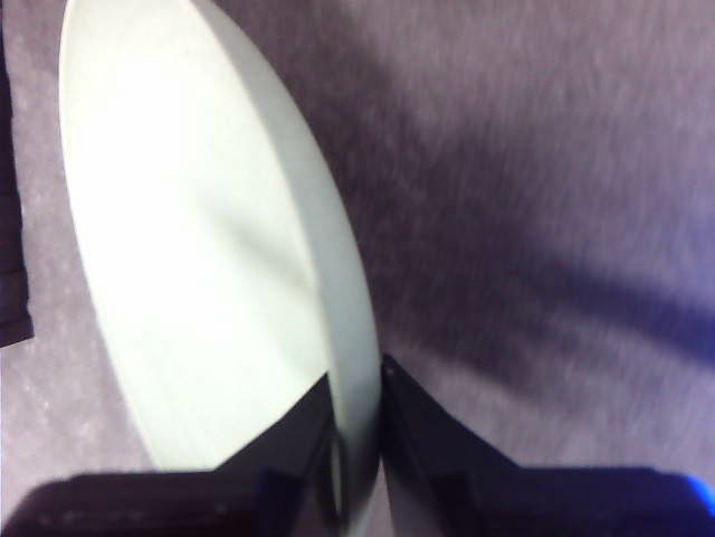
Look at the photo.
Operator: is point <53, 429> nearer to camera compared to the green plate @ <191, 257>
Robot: nope
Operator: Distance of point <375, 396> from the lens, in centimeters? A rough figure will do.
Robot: approximately 10 centimeters
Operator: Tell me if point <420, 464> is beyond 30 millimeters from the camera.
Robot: yep
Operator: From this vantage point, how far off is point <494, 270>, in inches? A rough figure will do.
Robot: approximately 6 inches
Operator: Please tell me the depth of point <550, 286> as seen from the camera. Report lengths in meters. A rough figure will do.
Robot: approximately 0.13 meters
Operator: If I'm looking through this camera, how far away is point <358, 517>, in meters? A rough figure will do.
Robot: approximately 0.10 meters
